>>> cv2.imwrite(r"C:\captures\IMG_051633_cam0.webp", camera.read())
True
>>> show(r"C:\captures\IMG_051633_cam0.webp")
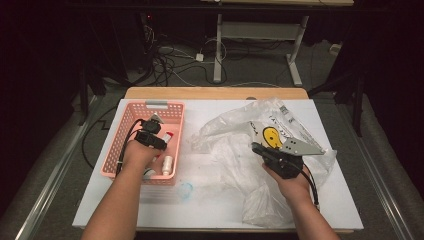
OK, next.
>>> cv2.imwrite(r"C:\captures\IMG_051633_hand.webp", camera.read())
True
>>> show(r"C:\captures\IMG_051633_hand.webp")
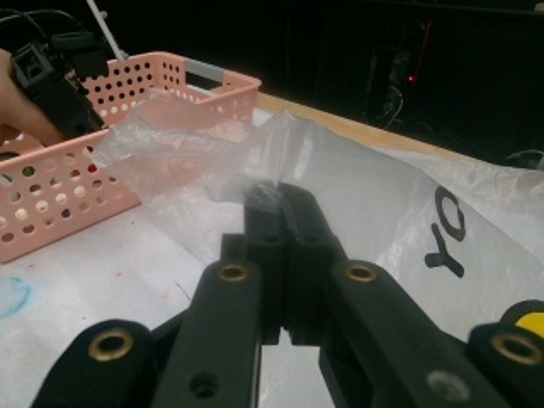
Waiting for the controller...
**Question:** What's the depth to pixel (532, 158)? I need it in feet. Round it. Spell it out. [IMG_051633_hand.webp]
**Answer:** five feet

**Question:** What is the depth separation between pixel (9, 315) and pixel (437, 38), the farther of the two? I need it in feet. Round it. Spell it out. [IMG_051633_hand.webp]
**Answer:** five feet

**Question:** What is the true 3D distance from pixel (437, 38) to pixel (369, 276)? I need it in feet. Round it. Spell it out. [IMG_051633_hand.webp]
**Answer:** seven feet

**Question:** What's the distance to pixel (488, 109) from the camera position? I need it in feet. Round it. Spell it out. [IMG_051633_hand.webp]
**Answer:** five feet

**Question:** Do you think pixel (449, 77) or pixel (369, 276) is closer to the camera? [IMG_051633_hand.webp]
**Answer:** pixel (369, 276)

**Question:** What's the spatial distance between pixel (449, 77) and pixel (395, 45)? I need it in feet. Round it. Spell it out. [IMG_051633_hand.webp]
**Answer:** one foot

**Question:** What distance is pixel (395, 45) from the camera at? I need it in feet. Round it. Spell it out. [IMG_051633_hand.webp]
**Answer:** six feet

